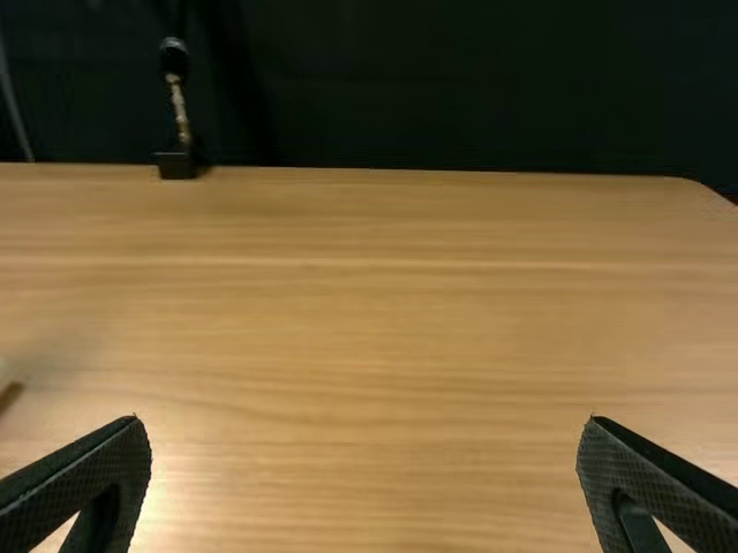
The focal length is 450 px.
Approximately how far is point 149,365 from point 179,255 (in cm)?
14.5

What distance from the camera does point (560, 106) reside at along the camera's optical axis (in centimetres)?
65.1

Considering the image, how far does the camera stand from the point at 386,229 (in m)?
0.472

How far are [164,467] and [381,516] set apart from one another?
122 mm

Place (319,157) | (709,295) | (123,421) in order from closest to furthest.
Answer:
(123,421) → (709,295) → (319,157)

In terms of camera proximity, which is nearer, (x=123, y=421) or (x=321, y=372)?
(x=123, y=421)

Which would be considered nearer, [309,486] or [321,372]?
[309,486]

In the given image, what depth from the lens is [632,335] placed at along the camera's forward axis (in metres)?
0.345

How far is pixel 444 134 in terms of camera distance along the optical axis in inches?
26.91

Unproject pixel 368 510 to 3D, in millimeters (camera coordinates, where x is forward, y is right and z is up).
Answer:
(230, 4, -120)

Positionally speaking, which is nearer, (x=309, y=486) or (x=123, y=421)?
(x=123, y=421)

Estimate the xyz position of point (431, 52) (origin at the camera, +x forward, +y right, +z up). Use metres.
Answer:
(0.625, 0.099, 0.318)

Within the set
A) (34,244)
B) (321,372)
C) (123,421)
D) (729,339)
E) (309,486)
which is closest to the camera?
(123,421)

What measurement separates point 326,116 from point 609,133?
42.6 centimetres

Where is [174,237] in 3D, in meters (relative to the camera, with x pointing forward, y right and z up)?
(0.452, -0.189, 0.041)

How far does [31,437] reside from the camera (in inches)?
10.25

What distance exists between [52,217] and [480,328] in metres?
0.461

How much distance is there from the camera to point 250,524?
0.222m

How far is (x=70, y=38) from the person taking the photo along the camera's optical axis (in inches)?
25.45

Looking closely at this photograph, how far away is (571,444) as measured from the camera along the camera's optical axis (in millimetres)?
265

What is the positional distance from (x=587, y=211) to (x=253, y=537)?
1.585ft

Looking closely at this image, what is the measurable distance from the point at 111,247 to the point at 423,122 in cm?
46.4

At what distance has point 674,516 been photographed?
66mm
